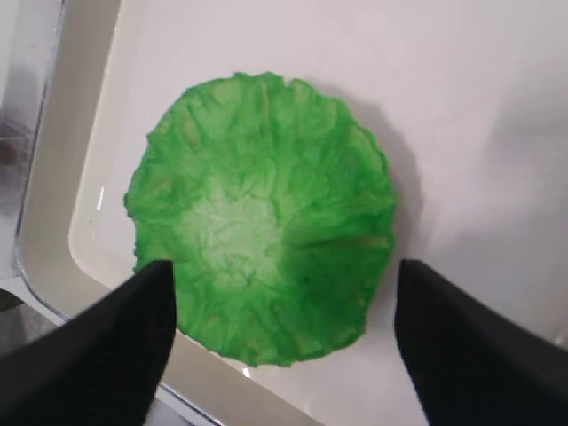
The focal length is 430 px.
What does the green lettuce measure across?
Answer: Maybe 0.115 m.
